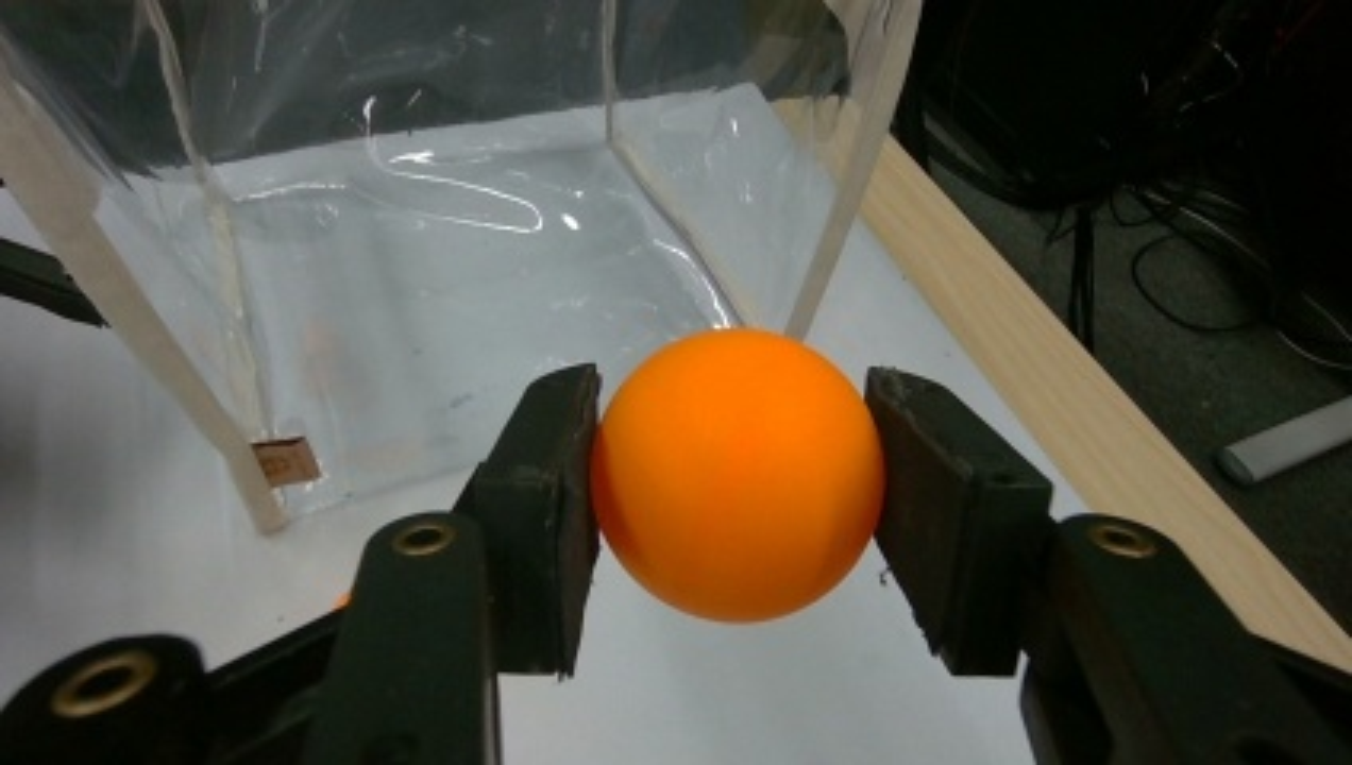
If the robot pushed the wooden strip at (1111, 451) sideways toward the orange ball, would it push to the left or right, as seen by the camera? Left.
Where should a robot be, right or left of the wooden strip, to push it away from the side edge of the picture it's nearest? Right.
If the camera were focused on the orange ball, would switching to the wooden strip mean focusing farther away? Yes.
